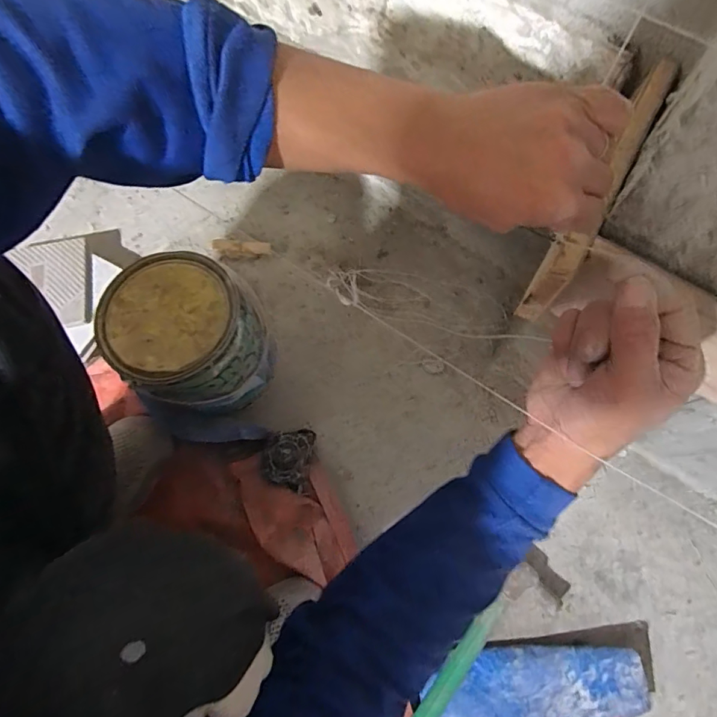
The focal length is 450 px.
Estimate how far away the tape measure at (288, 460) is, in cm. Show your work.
Endpoints: (299, 429), (299, 493)
Real size ≈ 9.1 cm
Size in the image = 493 − 429 = 64 px
Depth = focal length × real size / size in the image = 450 × 9.1 / 64 = 64.0 cm
